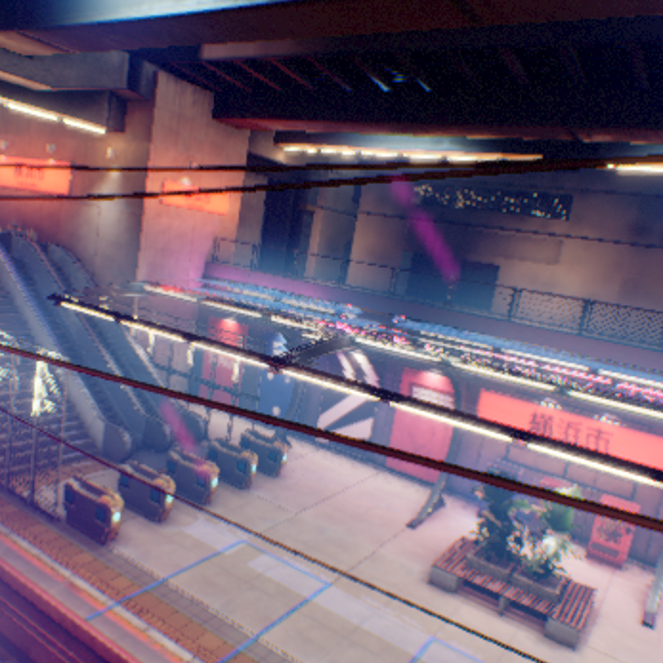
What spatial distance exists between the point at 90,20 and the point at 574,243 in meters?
33.5

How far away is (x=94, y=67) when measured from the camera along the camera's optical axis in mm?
23643

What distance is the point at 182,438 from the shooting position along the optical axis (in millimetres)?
25349

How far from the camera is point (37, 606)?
1387 cm

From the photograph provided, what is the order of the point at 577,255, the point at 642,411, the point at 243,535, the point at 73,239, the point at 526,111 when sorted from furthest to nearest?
the point at 577,255
the point at 73,239
the point at 526,111
the point at 243,535
the point at 642,411

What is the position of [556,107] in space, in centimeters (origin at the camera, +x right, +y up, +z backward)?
(746, 746, -2134)

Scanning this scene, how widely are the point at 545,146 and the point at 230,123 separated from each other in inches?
560

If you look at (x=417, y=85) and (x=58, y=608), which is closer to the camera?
(x=58, y=608)

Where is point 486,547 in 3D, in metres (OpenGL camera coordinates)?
(4.34, -6.17, -17.59)

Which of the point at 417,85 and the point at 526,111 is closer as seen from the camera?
the point at 526,111

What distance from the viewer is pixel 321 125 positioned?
26.5 meters

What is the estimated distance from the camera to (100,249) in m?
28.4

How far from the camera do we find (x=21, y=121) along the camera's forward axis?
102ft

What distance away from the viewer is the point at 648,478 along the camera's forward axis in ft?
27.9

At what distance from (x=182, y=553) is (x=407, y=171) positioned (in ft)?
121

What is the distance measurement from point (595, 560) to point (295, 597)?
1111 cm

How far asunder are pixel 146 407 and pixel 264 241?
17575 mm

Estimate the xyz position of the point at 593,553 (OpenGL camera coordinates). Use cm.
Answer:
(865, -742, -2086)

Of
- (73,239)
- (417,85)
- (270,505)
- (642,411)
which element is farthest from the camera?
(73,239)

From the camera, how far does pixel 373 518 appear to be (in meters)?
21.0

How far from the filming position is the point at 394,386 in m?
25.5

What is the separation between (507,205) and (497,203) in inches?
27.2

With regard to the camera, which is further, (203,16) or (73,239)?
(73,239)
